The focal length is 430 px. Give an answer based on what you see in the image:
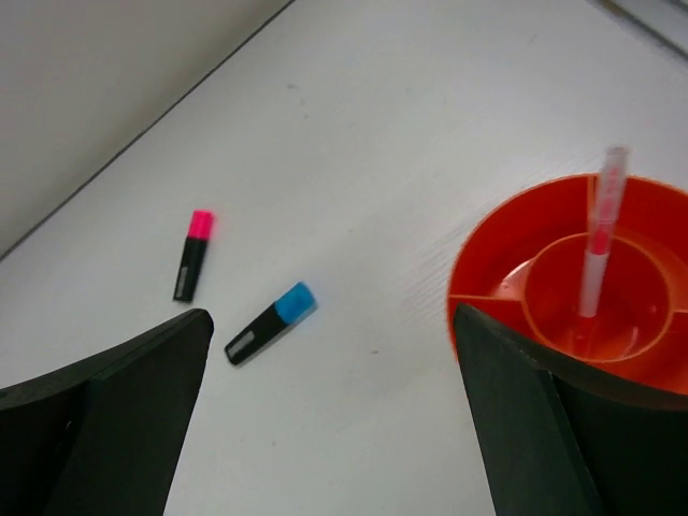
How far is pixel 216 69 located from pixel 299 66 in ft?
0.474

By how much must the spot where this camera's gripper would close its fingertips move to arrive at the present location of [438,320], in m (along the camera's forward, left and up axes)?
(0.194, -0.079, -0.029)

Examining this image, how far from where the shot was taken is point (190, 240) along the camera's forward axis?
46.8 cm

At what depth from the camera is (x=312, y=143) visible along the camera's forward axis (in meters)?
0.453

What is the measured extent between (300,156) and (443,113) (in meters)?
0.154

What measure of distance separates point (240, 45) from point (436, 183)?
0.365 metres

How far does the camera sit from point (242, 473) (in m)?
0.379

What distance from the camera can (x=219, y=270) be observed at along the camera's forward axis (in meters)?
0.459

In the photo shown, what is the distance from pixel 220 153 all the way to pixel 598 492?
511 millimetres

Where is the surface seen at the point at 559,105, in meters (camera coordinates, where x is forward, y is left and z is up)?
(0.349, -0.177, 0.128)

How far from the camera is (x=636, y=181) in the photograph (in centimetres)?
22.1

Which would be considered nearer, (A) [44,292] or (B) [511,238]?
(B) [511,238]

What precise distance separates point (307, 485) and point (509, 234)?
0.257m

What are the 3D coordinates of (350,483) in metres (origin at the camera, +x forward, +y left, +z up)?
(0.336, -0.004, -0.177)

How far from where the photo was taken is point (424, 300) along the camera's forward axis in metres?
0.352

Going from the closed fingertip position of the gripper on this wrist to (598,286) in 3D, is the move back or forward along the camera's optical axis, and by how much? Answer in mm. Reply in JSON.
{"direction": "forward", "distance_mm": 59}

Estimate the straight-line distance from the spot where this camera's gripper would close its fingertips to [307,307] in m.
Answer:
0.243

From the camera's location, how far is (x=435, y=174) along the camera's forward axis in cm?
38.0

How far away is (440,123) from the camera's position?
0.392 meters

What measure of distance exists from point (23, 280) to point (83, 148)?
0.217m

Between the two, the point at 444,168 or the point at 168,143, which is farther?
the point at 168,143

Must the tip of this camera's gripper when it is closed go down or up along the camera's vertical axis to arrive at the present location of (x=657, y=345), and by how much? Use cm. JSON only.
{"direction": "down", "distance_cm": 1.9}

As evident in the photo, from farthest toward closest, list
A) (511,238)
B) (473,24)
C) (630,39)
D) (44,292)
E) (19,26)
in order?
1. (44,292)
2. (19,26)
3. (473,24)
4. (630,39)
5. (511,238)

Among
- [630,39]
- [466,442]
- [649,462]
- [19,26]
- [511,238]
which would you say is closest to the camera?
[649,462]

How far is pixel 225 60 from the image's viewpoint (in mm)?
567

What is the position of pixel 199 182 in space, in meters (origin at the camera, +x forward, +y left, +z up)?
(0.512, 0.177, 0.095)

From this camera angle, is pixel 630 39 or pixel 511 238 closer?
pixel 511 238
